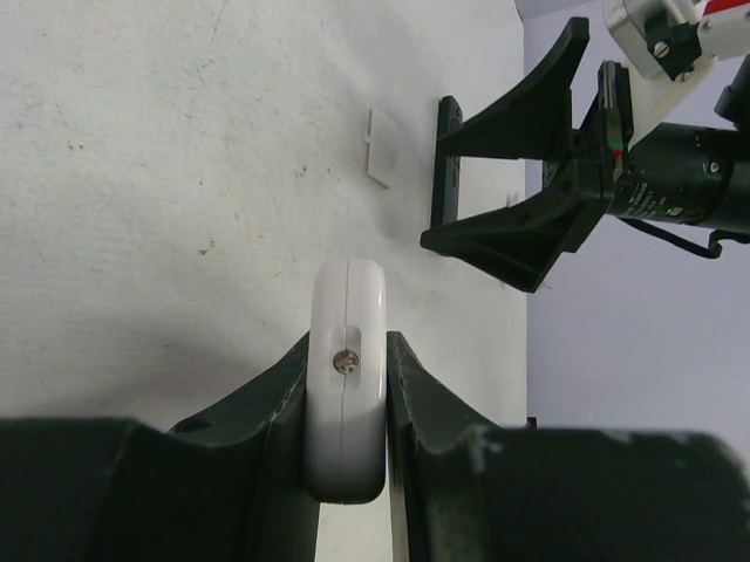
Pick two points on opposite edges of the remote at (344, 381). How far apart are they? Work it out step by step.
Real span ≈ 1.6 cm
Endpoints: (306, 381), (384, 381)
Span in pixels = 384 - 306 = 78 px
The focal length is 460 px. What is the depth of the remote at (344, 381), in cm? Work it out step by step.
Depth = focal length · real span / span in pixels = 460 · 1.6 / 78 = 9.4 cm
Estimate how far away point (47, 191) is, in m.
0.139
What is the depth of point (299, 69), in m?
0.248
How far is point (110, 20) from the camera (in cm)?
15.7
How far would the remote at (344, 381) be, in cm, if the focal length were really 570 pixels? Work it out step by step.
Depth = focal length · real span / span in pixels = 570 · 1.6 / 78 = 11.7 cm
